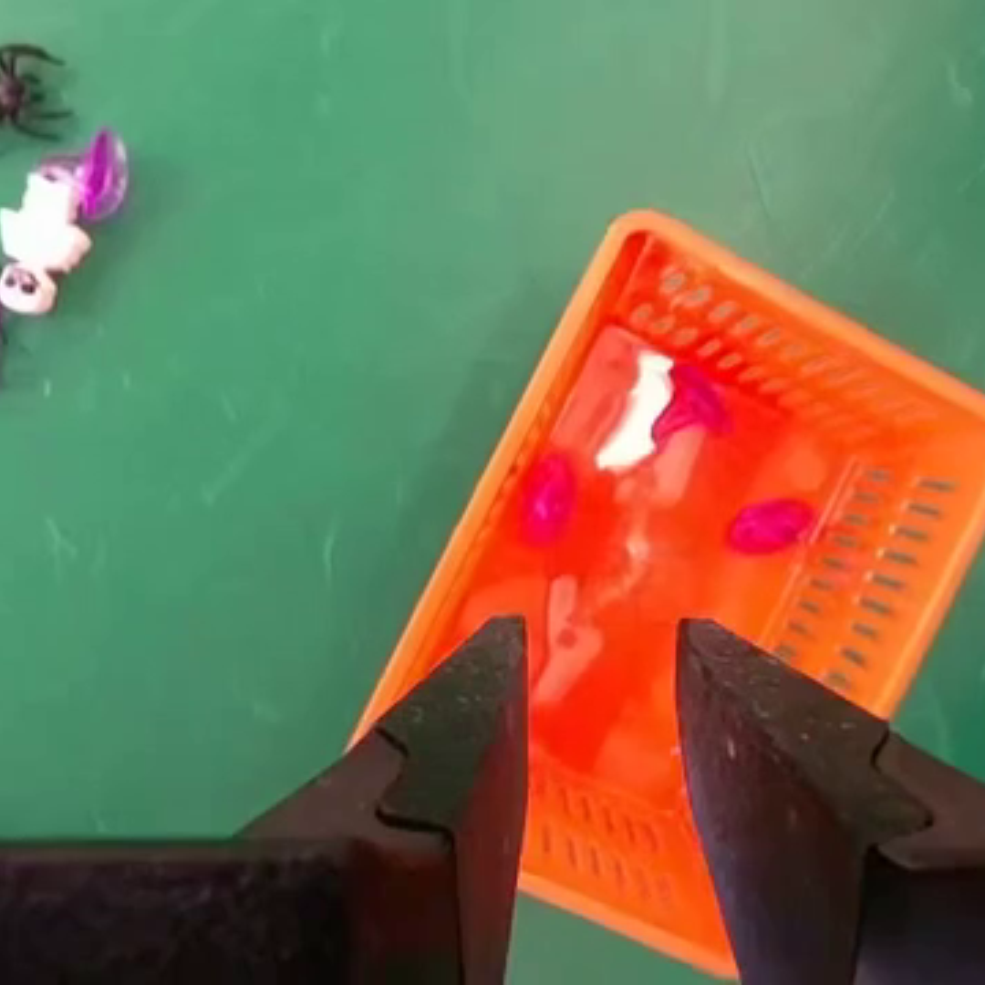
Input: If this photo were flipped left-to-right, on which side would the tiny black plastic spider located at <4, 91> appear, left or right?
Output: right
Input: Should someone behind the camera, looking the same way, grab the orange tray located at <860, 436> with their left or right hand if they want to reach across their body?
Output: left
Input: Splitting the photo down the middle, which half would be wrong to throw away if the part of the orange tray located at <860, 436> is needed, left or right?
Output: right
